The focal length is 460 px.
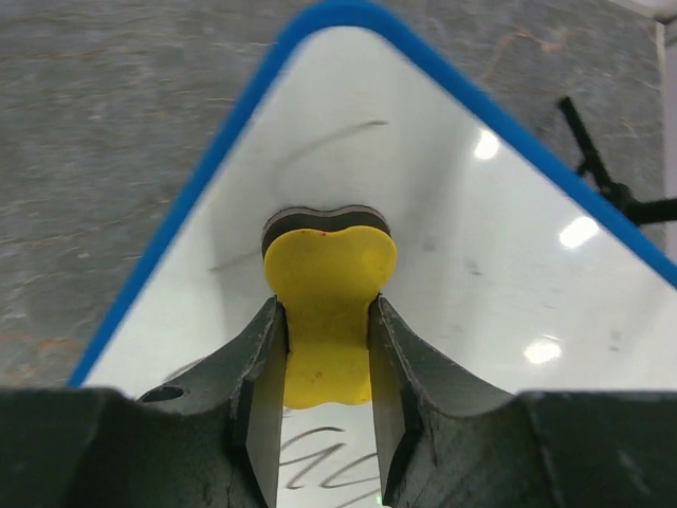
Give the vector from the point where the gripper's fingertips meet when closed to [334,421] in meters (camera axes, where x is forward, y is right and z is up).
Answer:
(0.038, 0.001, -0.052)

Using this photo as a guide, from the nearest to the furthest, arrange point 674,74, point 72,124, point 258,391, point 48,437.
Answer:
1. point 48,437
2. point 258,391
3. point 72,124
4. point 674,74

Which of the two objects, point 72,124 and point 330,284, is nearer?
point 330,284

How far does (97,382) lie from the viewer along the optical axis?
172 millimetres

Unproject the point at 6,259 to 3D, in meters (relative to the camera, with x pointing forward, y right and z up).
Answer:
(0.212, -0.156, -0.003)

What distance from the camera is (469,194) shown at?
0.434 feet

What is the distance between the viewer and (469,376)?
85mm

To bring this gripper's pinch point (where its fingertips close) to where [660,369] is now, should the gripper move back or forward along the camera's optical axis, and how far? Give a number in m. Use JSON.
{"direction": "forward", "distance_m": 0.021}

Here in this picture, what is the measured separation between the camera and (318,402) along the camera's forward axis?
144 mm

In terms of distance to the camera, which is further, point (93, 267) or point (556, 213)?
point (93, 267)

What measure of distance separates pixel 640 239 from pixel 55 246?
246 mm

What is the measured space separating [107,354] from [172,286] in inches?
1.70

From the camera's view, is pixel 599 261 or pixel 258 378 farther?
pixel 599 261

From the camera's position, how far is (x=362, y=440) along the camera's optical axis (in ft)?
0.65

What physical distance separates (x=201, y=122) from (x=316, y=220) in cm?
15.6

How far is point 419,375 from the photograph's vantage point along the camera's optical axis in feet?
0.28

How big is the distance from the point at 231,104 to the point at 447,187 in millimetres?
172

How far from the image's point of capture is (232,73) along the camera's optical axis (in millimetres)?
261

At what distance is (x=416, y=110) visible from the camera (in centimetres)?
12.1

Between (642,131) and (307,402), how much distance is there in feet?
1.39

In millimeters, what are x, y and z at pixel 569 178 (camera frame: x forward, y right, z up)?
(135, 68, 22)

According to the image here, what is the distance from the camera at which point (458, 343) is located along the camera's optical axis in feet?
0.53

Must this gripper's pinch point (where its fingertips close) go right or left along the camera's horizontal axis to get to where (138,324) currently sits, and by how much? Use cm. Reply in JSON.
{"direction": "left", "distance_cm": 6.7}

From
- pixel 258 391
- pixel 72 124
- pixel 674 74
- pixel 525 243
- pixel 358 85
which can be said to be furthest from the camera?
pixel 674 74

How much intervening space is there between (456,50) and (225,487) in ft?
1.10

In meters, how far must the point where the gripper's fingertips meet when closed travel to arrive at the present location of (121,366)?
0.08

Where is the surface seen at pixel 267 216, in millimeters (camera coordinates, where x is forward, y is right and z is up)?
(136, -21, 11)
